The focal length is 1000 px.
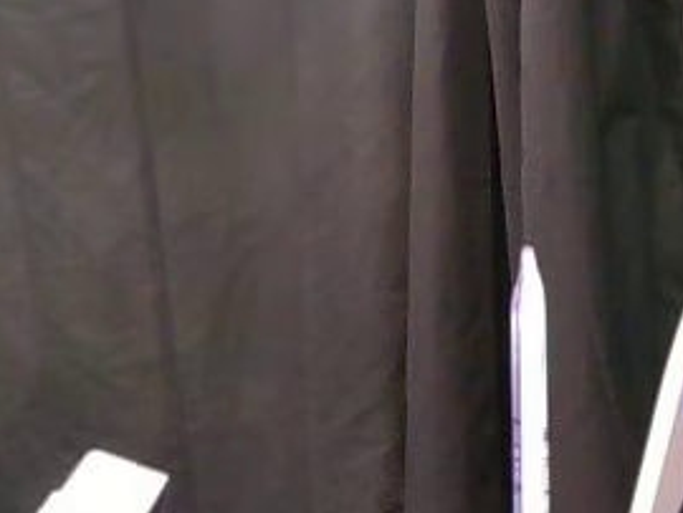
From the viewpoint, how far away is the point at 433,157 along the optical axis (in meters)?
1.012

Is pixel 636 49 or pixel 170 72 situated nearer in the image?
pixel 636 49

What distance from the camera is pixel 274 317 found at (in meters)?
1.214

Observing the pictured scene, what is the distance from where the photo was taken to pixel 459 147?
1.006 m

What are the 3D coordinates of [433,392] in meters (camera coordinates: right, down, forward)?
(0.096, 0.140, 1.016)

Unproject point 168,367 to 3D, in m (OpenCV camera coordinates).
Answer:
(-0.209, 0.138, 1.260)

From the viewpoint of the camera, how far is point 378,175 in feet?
3.693

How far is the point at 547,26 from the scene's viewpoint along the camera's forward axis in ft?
2.767

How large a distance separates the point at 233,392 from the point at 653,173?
57.5cm

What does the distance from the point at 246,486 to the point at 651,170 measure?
62.2 cm

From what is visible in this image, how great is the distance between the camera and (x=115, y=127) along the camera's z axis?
1260 mm

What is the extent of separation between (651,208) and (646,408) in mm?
198

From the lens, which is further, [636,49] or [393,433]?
[393,433]

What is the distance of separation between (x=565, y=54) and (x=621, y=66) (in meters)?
0.102

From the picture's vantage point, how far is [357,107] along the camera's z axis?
3.760 feet

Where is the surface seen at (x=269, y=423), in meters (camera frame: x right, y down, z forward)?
(-0.084, 0.202, 1.220)

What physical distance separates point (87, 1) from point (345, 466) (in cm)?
63.9

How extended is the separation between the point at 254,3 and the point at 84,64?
22.6 cm

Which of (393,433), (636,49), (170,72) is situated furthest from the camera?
(170,72)

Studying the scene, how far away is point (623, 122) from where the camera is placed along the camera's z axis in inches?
36.16

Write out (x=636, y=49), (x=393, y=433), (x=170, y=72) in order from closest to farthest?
(x=636, y=49) < (x=393, y=433) < (x=170, y=72)

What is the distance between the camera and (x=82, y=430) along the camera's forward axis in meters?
1.297
